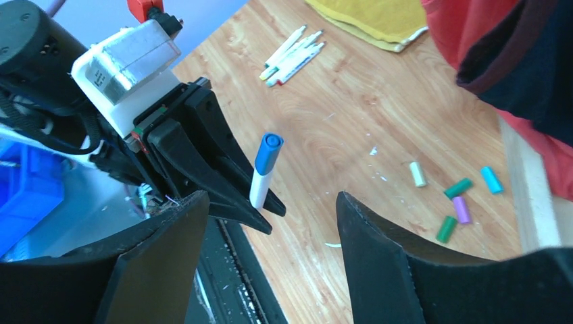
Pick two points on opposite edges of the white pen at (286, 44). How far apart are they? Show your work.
Physical span ≈ 11.0 cm
Opposite edges: (265, 66), (306, 25)
Span in pixels = √((306 − 265)² + (66 − 25)²) = 58 px
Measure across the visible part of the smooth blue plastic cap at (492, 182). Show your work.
Physical span ≈ 3.2 cm
Opposite edges: (485, 167), (498, 193)
Span in pixels = √((498 − 485)² + (193 − 167)²) = 29 px
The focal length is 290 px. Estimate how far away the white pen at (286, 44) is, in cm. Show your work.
Depth = focal length × physical span / span in pixels = 290 × 11.0 / 58 = 55.0 cm
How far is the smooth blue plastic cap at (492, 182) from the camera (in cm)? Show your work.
Depth = focal length × physical span / span in pixels = 290 × 3.2 / 29 = 32.0 cm
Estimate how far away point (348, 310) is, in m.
0.35
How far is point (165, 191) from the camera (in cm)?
24.1
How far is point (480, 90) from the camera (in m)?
0.21
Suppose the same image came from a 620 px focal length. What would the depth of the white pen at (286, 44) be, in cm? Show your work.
Depth = focal length × physical span / span in pixels = 620 × 11.0 / 58 = 117.6 cm
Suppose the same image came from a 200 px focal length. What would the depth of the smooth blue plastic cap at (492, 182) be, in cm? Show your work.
Depth = focal length × physical span / span in pixels = 200 × 3.2 / 29 = 22.1 cm
